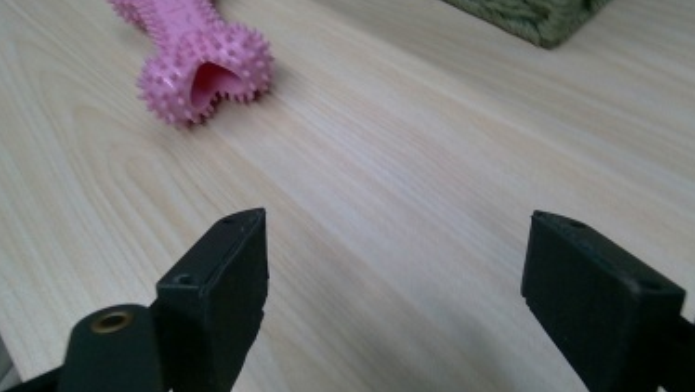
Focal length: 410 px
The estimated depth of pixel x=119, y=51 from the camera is 22.4 cm.
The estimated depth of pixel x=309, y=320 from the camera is 13.4 cm.
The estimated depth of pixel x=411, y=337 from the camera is 12.7 cm.
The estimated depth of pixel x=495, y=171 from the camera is 15.6 cm.
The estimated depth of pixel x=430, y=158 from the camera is 16.2 cm.
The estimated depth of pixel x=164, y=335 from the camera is 6.5 cm.
